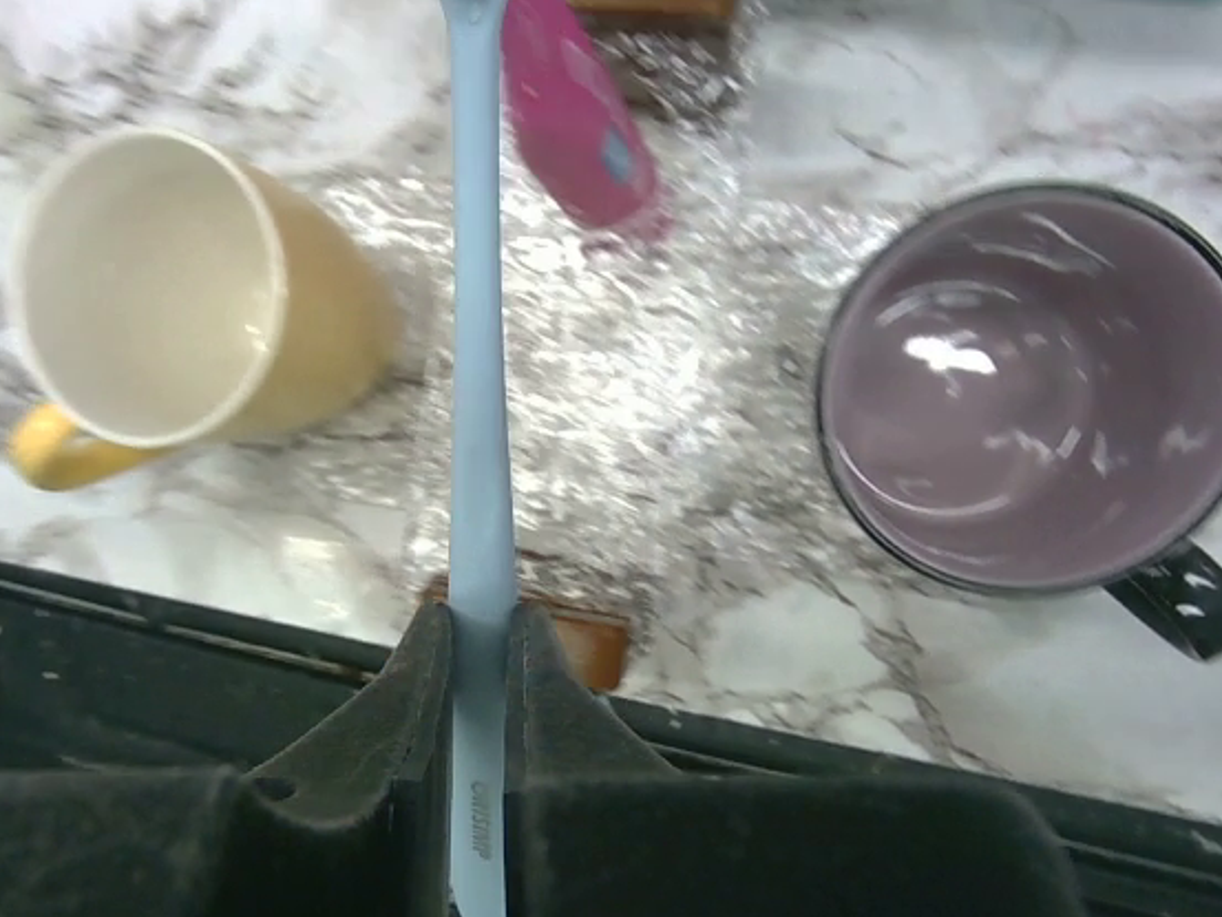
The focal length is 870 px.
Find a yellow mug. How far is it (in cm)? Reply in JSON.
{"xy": [191, 306], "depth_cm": 28.5}
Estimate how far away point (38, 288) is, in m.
0.232
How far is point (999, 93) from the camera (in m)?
0.260
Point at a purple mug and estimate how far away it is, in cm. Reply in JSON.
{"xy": [1024, 378], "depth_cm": 25.9}
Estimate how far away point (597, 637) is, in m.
0.227
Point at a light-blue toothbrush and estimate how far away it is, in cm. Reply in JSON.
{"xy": [480, 162], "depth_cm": 12.1}
